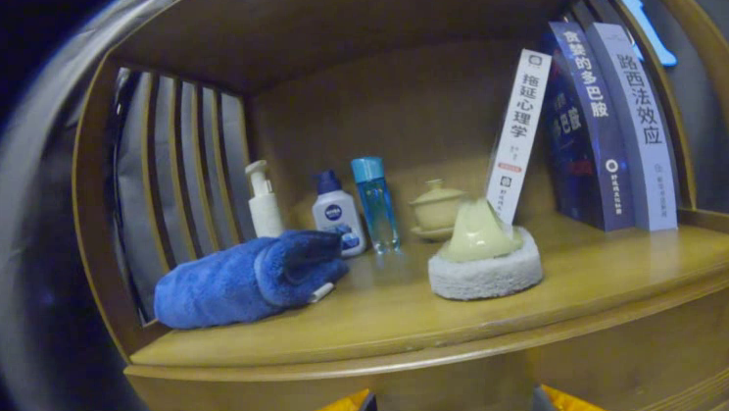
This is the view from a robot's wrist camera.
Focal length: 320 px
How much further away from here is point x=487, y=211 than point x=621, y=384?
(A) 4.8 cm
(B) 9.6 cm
B
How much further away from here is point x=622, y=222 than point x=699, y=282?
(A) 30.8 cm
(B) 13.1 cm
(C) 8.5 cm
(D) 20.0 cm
B
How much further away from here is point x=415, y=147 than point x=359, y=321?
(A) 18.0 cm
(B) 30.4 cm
B
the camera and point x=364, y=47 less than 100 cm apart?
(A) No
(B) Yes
B
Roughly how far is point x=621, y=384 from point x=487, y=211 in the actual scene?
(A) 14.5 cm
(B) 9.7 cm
A
